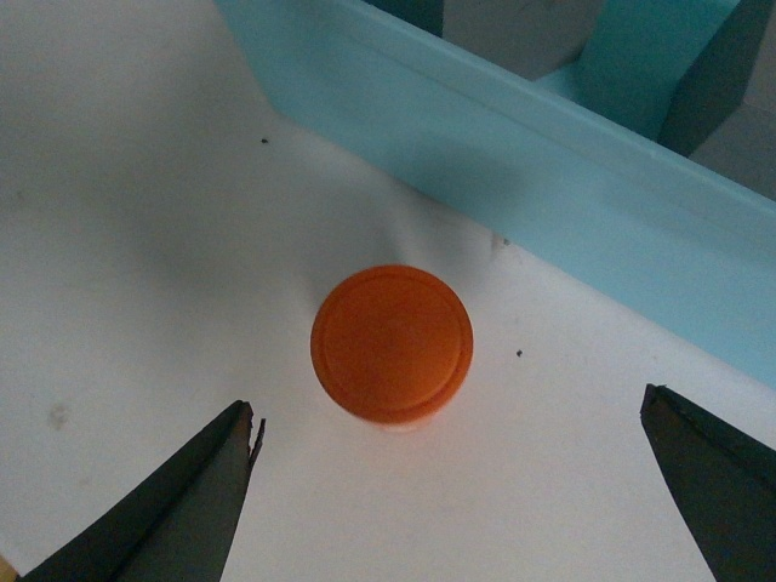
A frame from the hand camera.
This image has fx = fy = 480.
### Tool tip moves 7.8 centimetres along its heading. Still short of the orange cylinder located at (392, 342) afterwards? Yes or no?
no

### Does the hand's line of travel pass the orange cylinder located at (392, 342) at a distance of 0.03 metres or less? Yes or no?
yes

